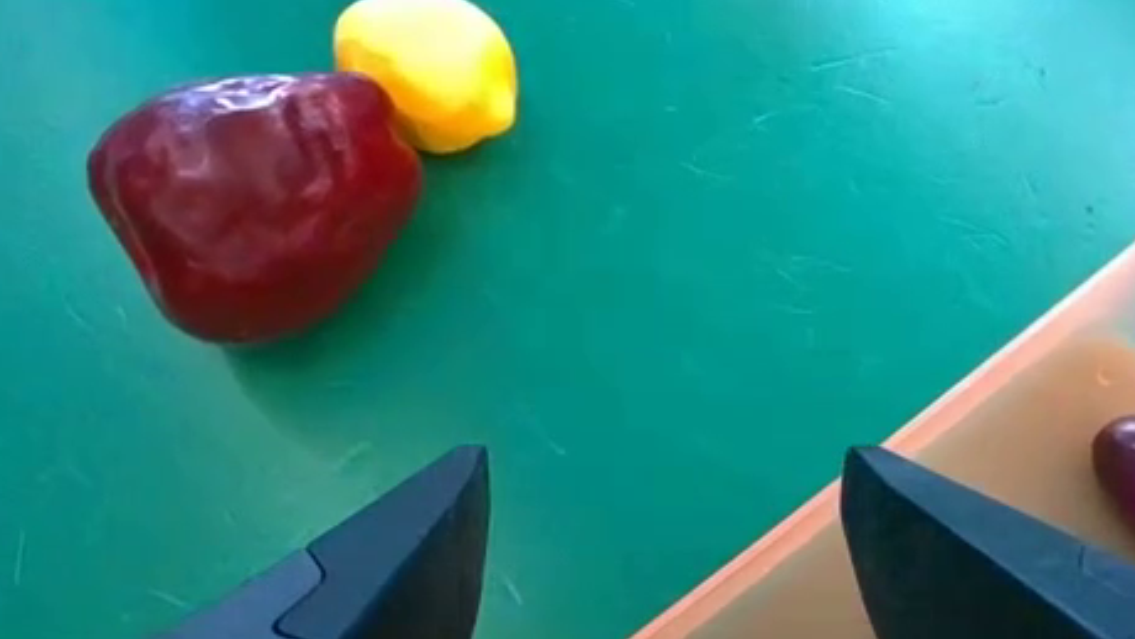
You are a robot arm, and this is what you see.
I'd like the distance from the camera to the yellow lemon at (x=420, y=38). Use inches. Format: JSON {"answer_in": 10}
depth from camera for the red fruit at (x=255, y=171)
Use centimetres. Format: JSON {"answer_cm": 22}
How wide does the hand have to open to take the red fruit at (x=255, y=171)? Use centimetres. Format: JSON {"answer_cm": 8}
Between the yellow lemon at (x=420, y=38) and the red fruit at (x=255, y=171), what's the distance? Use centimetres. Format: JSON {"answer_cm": 7}
